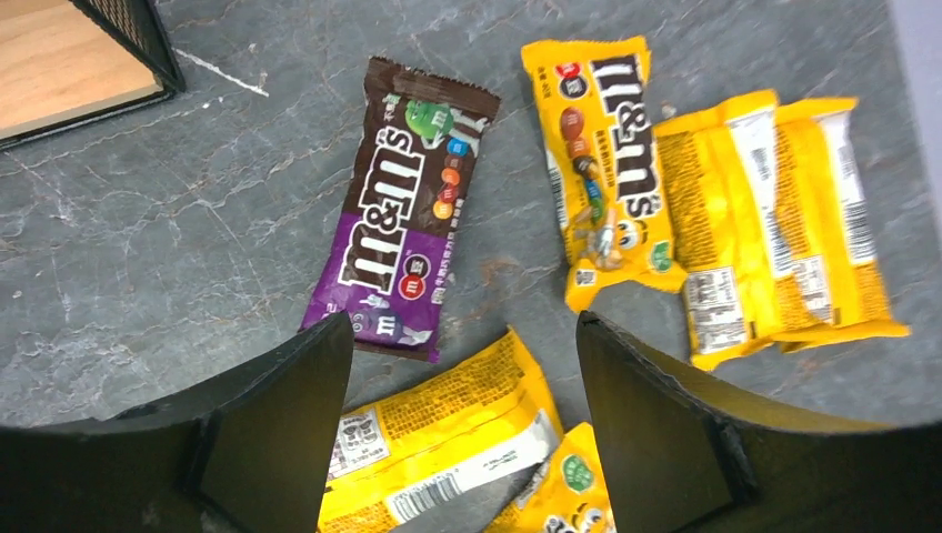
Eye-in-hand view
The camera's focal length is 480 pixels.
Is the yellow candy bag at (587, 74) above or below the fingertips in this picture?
Above.
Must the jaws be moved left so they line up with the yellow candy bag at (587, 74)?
No.
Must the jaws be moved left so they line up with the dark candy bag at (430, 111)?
Yes.
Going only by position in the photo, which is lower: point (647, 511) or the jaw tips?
Point (647, 511).
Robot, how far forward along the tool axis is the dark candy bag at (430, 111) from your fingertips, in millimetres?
109 millimetres.
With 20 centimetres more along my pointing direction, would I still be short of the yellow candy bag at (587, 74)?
No.
